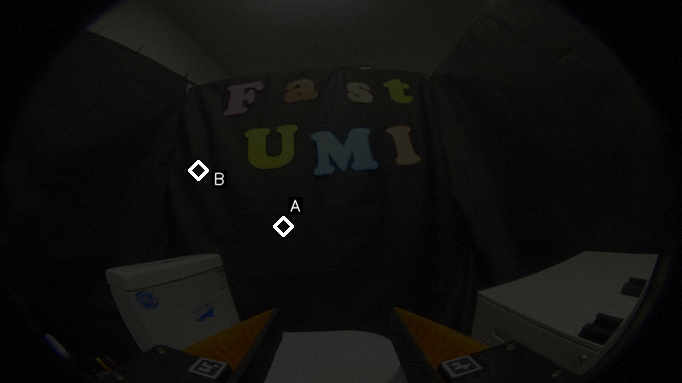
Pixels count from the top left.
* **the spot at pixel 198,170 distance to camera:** 1.18 m.
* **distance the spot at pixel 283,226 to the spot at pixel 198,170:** 0.67 m.
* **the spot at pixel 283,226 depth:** 1.23 m.
